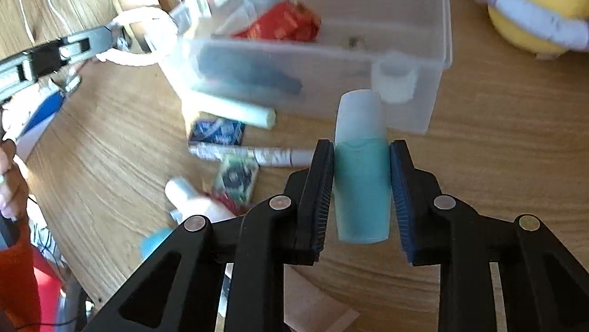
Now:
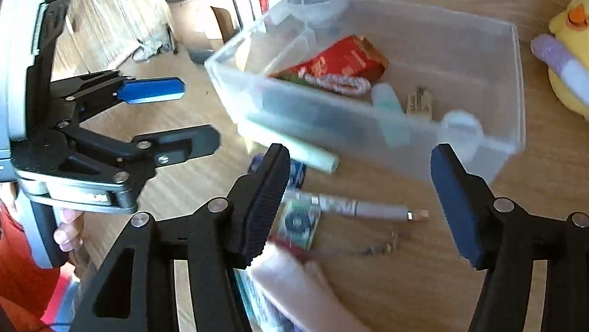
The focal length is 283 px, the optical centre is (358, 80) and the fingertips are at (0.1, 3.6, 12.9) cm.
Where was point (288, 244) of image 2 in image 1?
[225, 199]
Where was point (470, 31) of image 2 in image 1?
out of view
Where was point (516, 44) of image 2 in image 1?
out of view
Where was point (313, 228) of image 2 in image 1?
[250, 181]
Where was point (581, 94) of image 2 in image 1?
[520, 22]
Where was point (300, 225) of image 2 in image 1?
[236, 178]
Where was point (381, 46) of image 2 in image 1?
[314, 6]
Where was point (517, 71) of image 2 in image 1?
[444, 2]
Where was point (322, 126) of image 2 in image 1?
[259, 84]
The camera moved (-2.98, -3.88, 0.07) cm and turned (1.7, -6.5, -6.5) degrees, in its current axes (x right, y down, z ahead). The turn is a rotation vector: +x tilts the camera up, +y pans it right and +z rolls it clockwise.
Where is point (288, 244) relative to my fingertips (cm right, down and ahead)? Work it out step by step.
Match in image 1: (225, 199)
Lens distortion: too large to triangulate
Estimated depth ≈ 16.9 cm
Right of the camera ≈ -4.9 cm
Down from the camera ≈ 11.4 cm
Offset = (right, down, depth) − fingertips = (-4.9, 11.4, 16.9) − (0.1, 3.6, 12.9) = (-5.0, 7.8, 4.0) cm
If I closed now, would that point be between the fingertips? no
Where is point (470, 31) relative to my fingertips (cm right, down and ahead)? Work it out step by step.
Match in image 1: out of view, so can't triangulate
Estimated depth ≈ 27.5 cm
Right of the camera ≈ 11.7 cm
Down from the camera ≈ -5.1 cm
Offset = (right, down, depth) − fingertips = (11.7, -5.1, 27.5) − (0.1, 3.6, 12.9) = (11.6, -8.7, 14.6) cm
If I closed now, would that point be between the fingertips? no
